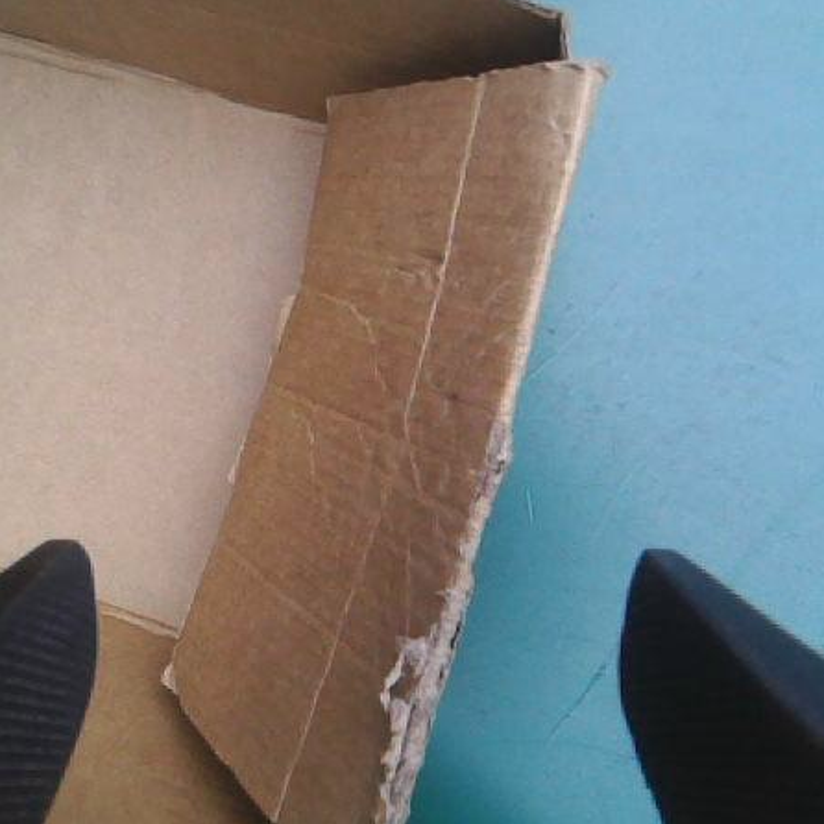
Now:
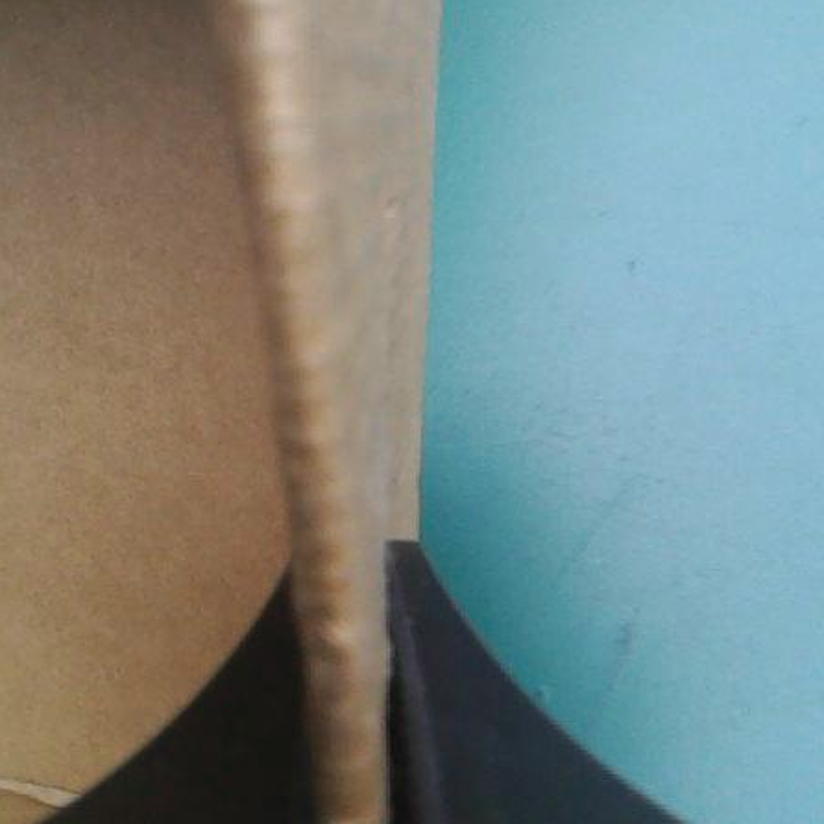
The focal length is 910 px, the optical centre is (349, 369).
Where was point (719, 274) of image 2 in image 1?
out of view
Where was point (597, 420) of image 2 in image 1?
[803, 346]
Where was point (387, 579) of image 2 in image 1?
on the gripper
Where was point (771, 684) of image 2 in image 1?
out of view
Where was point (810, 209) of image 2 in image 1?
out of view
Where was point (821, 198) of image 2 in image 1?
out of view
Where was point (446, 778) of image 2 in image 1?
on the gripper
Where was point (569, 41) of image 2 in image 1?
out of view
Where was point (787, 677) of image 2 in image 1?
out of view
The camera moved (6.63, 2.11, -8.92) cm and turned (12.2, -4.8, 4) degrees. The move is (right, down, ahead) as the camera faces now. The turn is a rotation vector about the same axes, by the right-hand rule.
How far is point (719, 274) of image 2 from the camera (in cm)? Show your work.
In image 1: out of view, so can't triangulate
Depth by eye ≈ 35.3 cm
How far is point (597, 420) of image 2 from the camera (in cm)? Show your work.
In image 1: (803, 346)
Lens distortion: small
Without the rotation = (803, 346) rotated by (-12.2, 4.8, -4) degrees = (914, 509)
Parallax in x = 914 - 597 = 317 px
Pixels from centre = 914 - 349 = 565 px
Depth = (focal length · move right - pixels from centre · move ahead) / parallax = (910 · 6.63 - 565 · (-8.92)) / 317 = (6033.3 - (-5039.8)) / 317 = 11073.1 / 317 = 34.9 cm
